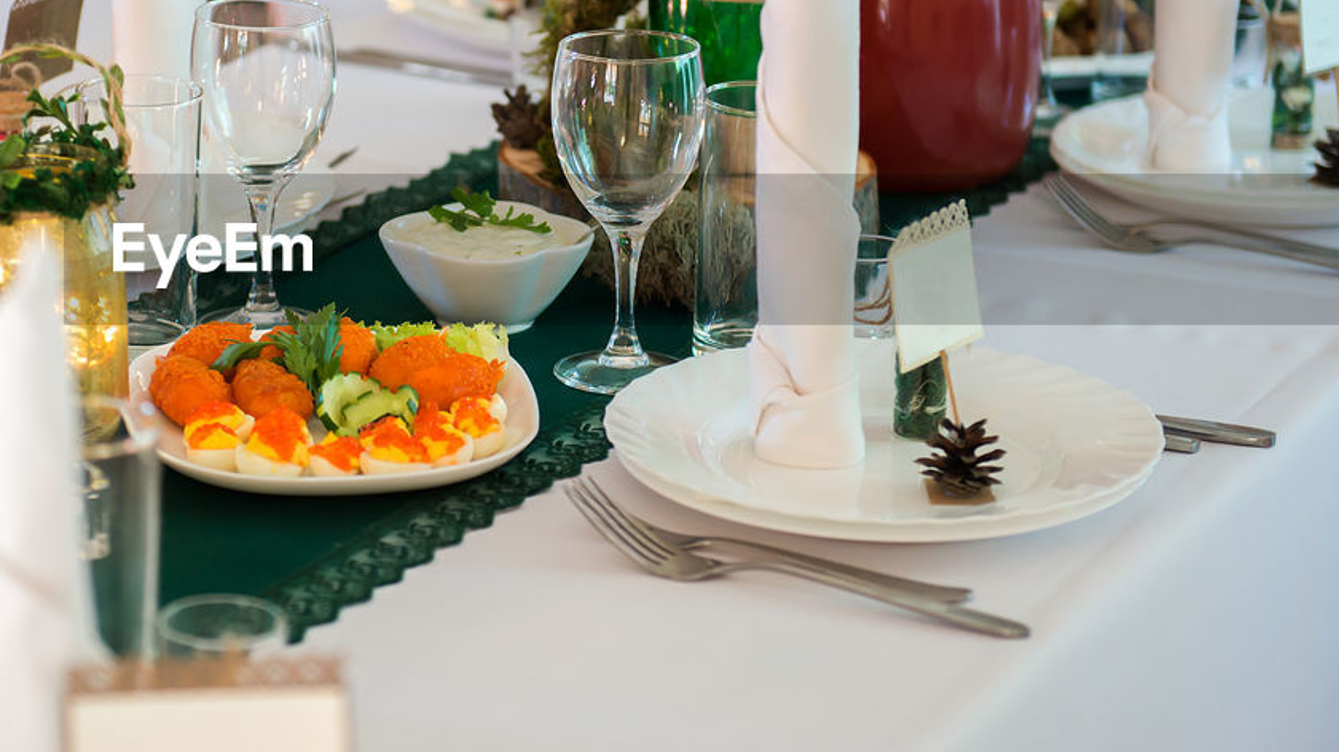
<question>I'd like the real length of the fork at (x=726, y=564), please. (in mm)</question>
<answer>210 millimetres</answer>
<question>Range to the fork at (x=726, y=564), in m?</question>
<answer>1.366 metres</answer>
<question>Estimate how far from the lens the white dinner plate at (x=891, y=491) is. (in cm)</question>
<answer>142.5 centimetres</answer>
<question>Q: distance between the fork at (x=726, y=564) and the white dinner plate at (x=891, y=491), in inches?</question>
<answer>4.1 inches</answer>
